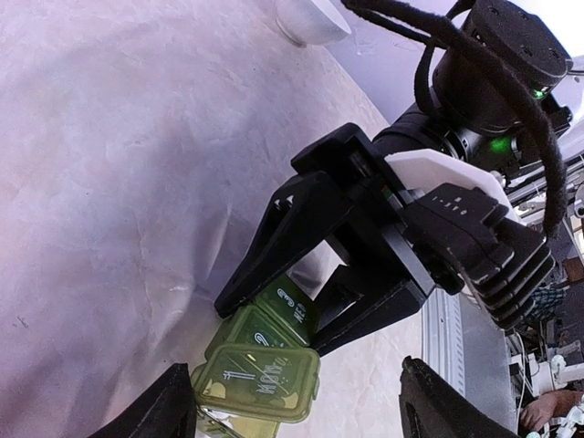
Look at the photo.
In gripper coordinates, the offset from the fingertips to the lid at column 262, row 382 is 0.5 in to the left, 0.3 in down and 0.1 in forward.
In gripper coordinates, the offset from the fingertips to the white bowl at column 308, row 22 is 0.8 in to the right, 6.0 in up and 14.1 in forward.
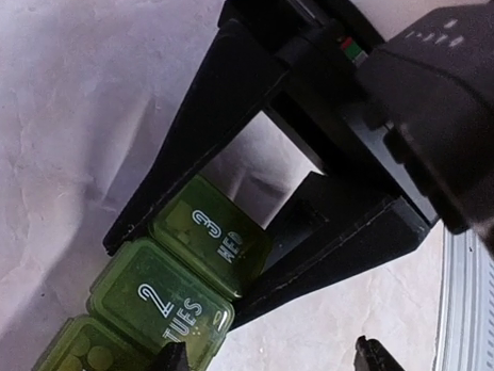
In gripper coordinates, the offset from the fingertips to the lid at column 146, row 294 is 1.4 in to the left, 0.5 in up and 0.5 in forward.
